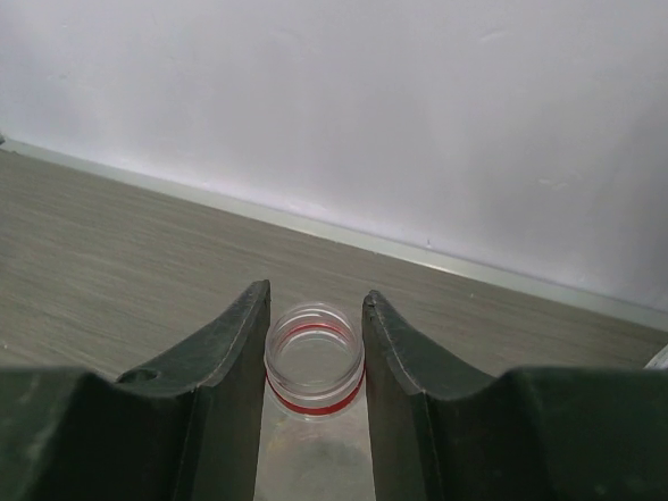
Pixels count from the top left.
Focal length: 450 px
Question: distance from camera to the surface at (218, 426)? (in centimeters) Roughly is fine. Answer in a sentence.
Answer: The surface at (218, 426) is at a depth of 8 centimeters.

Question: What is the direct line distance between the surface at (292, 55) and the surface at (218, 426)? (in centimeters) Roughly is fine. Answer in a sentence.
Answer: Between the surface at (292, 55) and the surface at (218, 426), the distance is 37 centimeters.

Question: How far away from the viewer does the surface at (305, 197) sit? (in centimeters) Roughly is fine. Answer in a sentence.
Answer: Looking through the camera, the surface at (305, 197) is about 50 centimeters away.

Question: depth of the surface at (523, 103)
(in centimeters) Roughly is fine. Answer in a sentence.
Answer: The camera sees the surface at (523, 103) at a depth of 34 centimeters.

